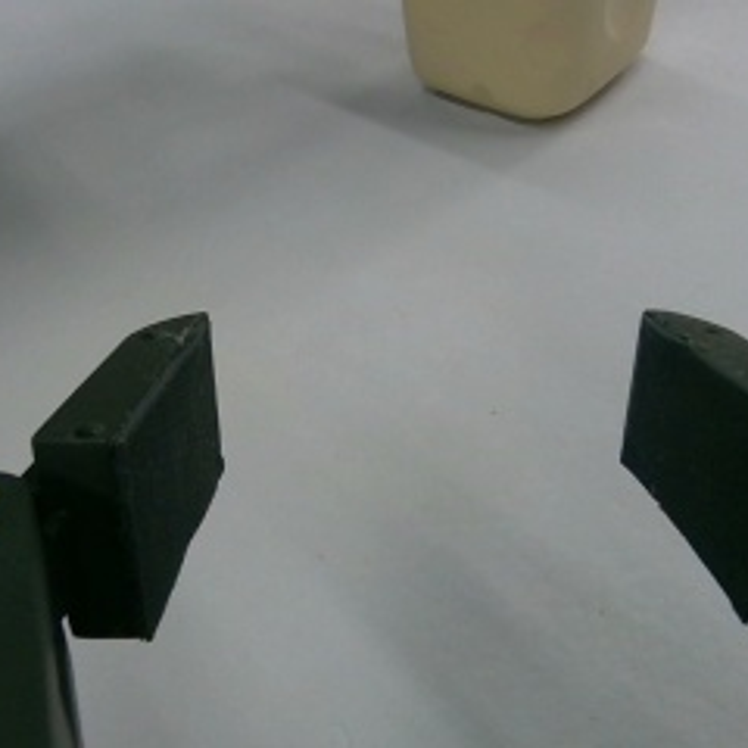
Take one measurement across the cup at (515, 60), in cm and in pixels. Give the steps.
True size ≈ 8.9 cm
Opposite edges: (412, 60), (634, 60)
Apparent size = 634 - 412 = 222 px
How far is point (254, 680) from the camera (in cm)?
15.0
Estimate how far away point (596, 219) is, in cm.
22.9
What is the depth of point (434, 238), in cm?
23.5
